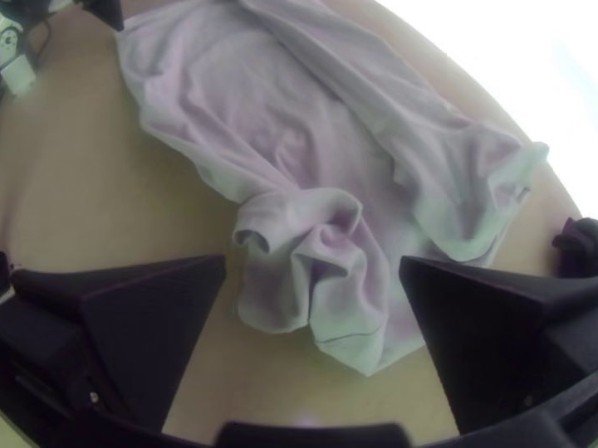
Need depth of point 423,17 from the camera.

about 46.5 cm

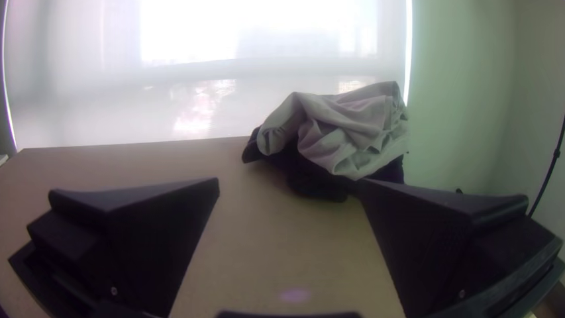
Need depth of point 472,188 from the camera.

about 104.9 cm

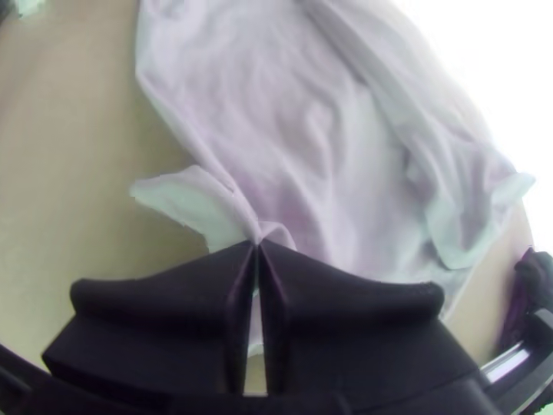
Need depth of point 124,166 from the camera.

about 18.0 cm

